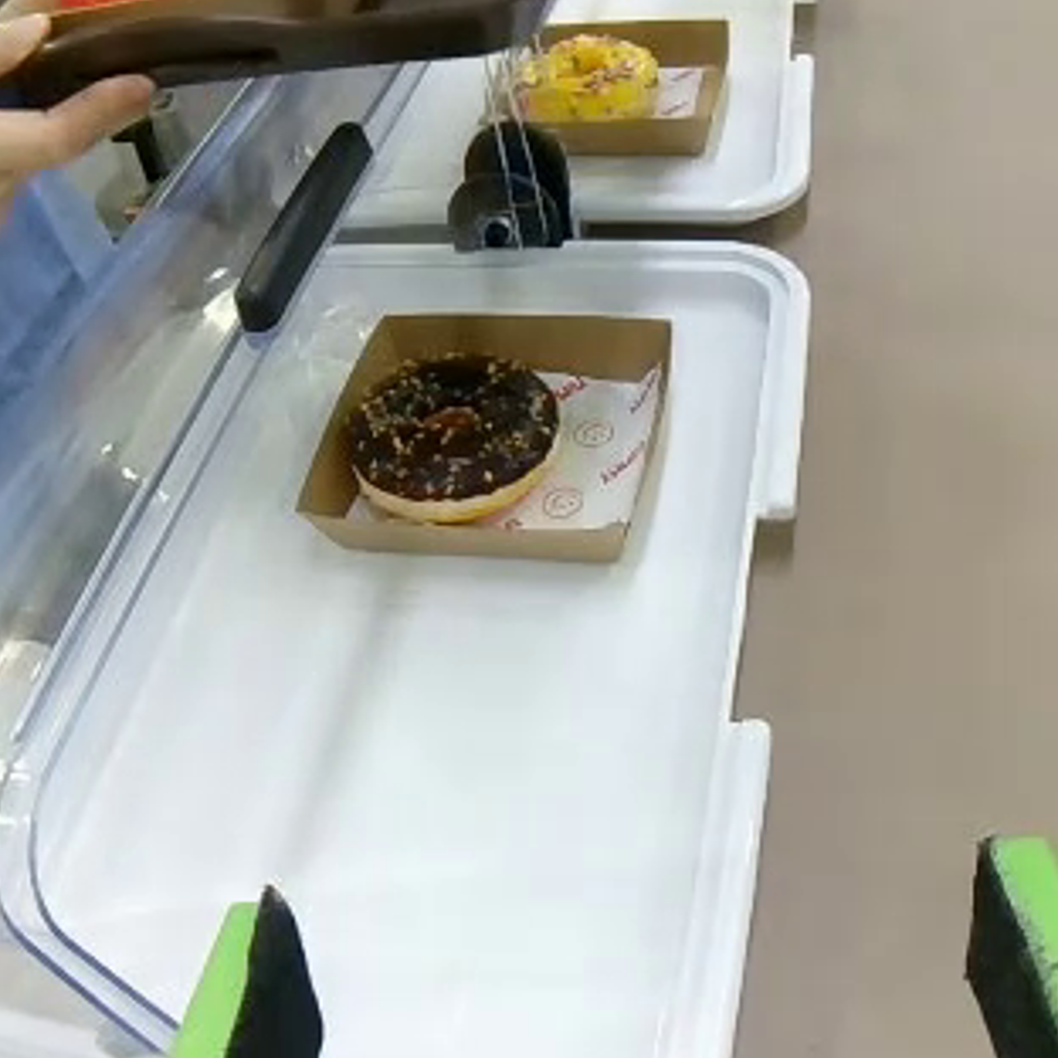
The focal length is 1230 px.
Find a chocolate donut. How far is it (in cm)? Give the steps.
Position in the image: (456, 435)
Edge pixels: (347, 437), (554, 437)
Size in pixels = 554 − 347 = 207 px
Real size ≈ 9.1 cm
Depth = focal length × real size ÷ size in pixels = 1230 × 9.1 ÷ 207 = 54.1 cm
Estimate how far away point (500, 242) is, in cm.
60.3
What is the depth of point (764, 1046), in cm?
36.2
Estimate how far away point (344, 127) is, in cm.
36.8
